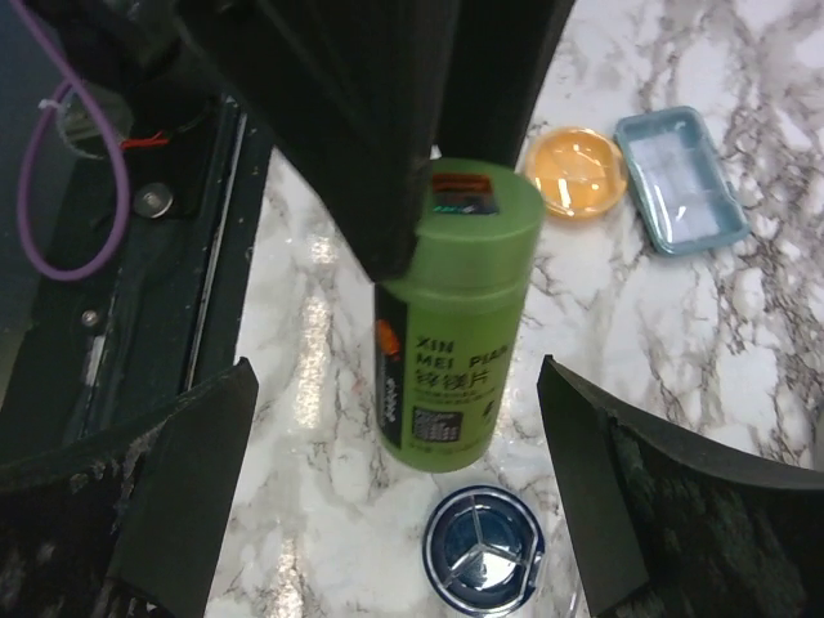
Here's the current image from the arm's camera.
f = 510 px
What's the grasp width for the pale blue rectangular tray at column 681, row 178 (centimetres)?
6.7 cm
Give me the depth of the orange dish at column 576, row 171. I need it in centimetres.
38.0 cm
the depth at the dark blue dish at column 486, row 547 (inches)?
12.3 in
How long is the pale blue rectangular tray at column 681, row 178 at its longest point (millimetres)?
115 mm
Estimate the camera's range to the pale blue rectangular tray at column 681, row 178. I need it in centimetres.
37.6 cm
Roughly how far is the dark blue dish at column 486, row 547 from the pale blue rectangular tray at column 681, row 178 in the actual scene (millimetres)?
299 mm
